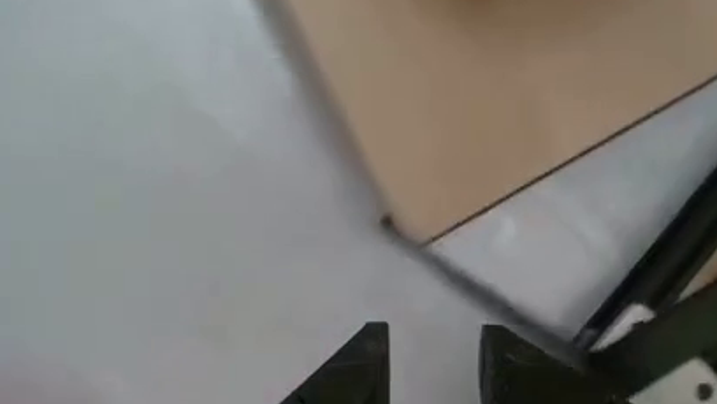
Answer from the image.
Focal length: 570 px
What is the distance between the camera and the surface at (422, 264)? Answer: 290mm.
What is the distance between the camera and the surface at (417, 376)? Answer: 294mm.
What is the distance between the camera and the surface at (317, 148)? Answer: 276mm.
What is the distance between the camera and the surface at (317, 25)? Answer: 231mm.
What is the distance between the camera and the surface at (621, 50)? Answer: 248mm.
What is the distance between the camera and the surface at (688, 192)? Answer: 307mm.
